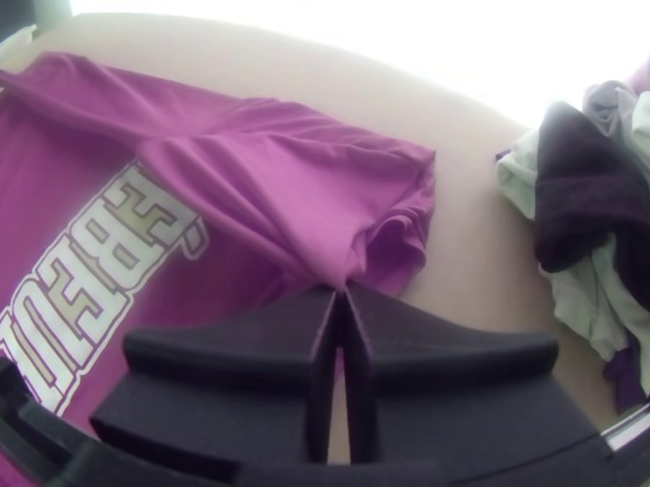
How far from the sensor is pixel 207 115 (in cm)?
22.3

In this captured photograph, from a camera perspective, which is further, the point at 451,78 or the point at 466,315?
the point at 451,78

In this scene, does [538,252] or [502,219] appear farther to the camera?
[502,219]

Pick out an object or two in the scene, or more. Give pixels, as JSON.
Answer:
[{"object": "t-shirt", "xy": [271, 180]}]

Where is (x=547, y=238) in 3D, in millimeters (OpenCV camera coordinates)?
(147, 1, 168)

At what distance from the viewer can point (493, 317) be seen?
18.4 cm

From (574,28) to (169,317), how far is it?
0.630 meters

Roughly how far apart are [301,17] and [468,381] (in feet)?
1.853

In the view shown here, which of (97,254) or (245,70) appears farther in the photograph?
(245,70)

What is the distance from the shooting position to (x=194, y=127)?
0.212 metres

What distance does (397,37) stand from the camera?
41.5 cm

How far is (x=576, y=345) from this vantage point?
17.5 cm

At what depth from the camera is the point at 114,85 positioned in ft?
0.758

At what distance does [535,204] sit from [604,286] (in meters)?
0.090

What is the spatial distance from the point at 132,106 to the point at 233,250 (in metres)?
0.178

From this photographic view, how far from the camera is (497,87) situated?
393 millimetres

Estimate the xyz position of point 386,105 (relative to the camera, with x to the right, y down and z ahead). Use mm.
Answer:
(64, -142, 295)

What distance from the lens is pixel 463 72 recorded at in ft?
1.295
